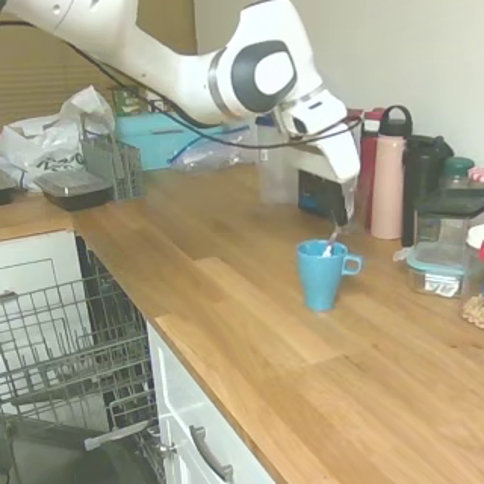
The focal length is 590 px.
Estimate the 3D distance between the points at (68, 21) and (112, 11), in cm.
4.7
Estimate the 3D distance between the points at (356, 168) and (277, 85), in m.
0.159
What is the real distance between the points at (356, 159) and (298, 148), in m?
0.130
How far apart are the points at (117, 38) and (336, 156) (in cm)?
32.4
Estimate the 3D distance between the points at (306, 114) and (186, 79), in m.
0.172
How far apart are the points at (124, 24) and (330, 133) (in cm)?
30.7
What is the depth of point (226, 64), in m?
0.759
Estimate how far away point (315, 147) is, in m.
0.874
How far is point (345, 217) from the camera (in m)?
0.966
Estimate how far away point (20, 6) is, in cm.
59.5
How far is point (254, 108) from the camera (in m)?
0.779
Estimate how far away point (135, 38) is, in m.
0.755
